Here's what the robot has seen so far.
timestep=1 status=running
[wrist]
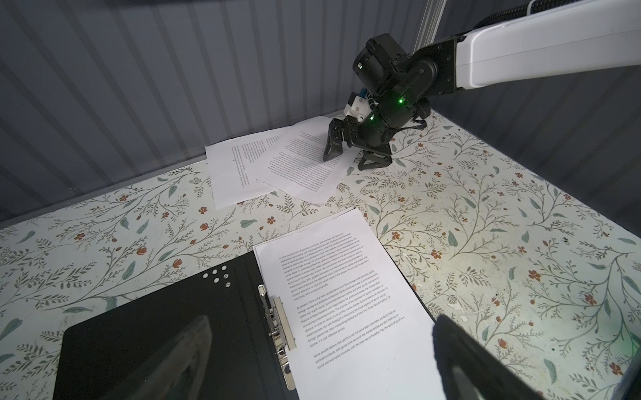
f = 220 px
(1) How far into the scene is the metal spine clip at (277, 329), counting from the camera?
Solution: about 12.7 inches
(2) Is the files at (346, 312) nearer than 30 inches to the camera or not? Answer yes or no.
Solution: yes
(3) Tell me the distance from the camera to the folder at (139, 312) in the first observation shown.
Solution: about 13.2 inches
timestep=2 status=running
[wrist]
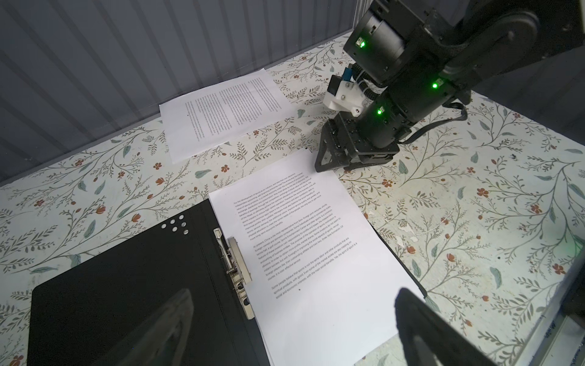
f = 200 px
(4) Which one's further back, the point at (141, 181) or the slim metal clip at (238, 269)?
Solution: the point at (141, 181)
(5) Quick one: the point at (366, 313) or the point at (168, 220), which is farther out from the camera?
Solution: the point at (168, 220)
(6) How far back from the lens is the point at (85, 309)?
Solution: about 11.4 inches
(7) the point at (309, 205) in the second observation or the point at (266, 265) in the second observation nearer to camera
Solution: the point at (266, 265) in the second observation
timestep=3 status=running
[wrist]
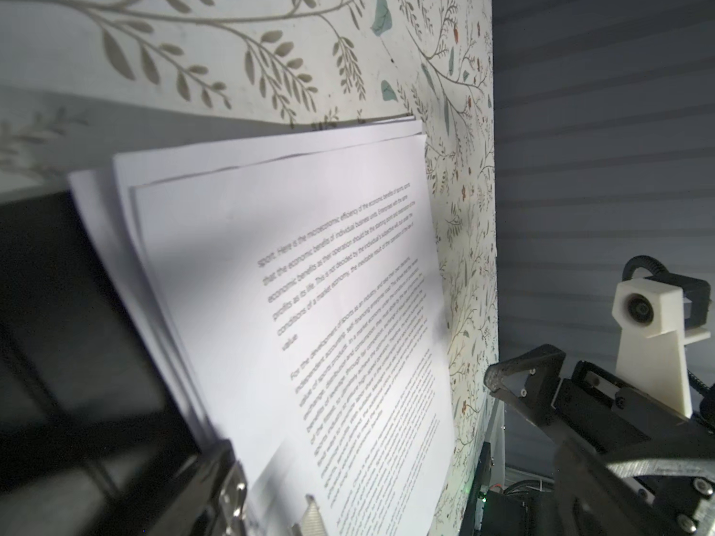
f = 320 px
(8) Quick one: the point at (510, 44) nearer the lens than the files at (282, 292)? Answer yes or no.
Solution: no
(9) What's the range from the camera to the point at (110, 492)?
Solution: about 3.4 inches
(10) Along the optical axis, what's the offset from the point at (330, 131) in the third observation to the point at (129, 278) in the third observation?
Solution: about -2.7 inches
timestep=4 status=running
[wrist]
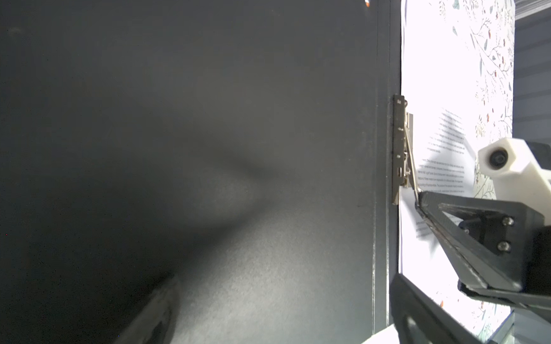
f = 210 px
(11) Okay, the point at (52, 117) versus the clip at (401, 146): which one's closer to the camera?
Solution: the point at (52, 117)
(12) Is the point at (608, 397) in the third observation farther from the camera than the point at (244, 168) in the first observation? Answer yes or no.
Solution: no
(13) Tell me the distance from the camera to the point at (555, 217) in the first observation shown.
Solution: about 18.3 inches
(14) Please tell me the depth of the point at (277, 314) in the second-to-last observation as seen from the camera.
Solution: about 5.0 inches
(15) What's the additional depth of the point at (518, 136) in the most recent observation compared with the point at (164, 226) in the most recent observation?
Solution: about 16.8 inches
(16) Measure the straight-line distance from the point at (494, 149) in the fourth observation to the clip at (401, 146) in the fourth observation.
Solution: about 4.1 inches
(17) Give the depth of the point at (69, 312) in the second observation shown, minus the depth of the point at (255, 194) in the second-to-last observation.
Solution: 6.6 inches
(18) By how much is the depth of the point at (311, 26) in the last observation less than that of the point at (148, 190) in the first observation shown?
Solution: 13.7 inches
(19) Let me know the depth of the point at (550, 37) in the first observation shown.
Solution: about 8.6 inches
